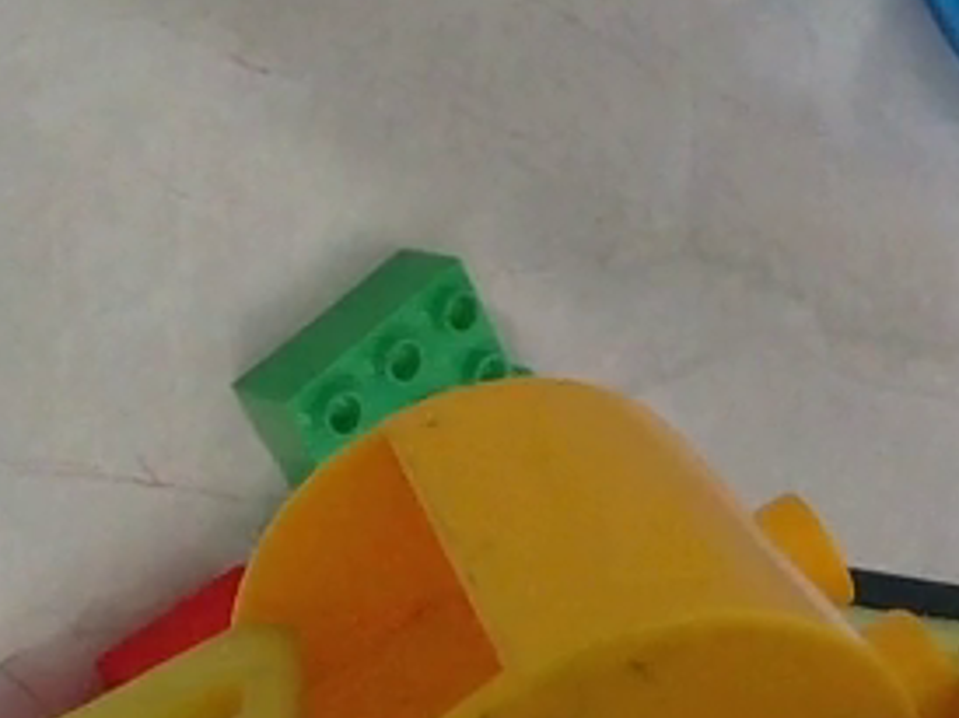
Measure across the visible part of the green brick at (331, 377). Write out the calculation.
True size: about 5.1 cm
Endpoints: (250, 418), (481, 302)
Apparent size = sqrt((481 - 250)^2 + (418 - 302)^2) = 258 px
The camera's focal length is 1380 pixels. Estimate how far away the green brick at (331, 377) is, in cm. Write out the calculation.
Distance from the camera = focal length * true size / apparent size = 1380 * 5.1 / 258 = 27.3 cm
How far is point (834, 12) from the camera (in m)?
0.394
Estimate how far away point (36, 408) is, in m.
0.238
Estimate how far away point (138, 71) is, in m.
0.246
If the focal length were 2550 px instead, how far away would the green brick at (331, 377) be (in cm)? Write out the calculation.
Distance from the camera = focal length * true size / apparent size = 2550 * 5.1 / 258 = 50.4 cm
